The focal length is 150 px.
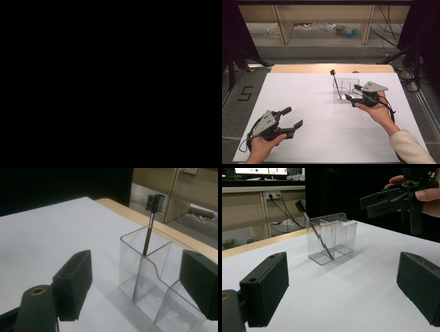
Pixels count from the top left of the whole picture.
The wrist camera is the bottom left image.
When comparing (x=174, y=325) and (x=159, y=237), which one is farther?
(x=159, y=237)

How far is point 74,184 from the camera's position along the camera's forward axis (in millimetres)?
947

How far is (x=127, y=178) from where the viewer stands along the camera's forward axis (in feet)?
3.97

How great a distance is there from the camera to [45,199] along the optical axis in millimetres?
873

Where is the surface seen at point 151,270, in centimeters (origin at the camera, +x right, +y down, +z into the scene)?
(4.8, 2.3, 16.3)

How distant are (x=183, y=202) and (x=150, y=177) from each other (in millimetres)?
488

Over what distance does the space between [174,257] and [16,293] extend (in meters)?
0.25

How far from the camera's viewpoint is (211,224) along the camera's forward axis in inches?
68.57

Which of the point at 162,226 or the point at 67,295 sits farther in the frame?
the point at 162,226

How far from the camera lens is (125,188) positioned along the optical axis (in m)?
1.25

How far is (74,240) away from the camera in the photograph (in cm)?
36.7

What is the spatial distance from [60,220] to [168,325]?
0.38 meters

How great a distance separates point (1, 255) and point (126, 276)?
266 mm

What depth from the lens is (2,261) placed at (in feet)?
1.02

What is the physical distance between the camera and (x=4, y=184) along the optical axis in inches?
28.47

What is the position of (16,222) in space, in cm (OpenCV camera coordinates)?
(-25.1, -7.5, 42.6)

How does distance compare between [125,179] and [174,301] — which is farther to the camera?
[125,179]

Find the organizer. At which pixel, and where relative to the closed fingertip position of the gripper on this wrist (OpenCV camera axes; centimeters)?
[156, 280], offset (3.4, 2.8, 5.1)
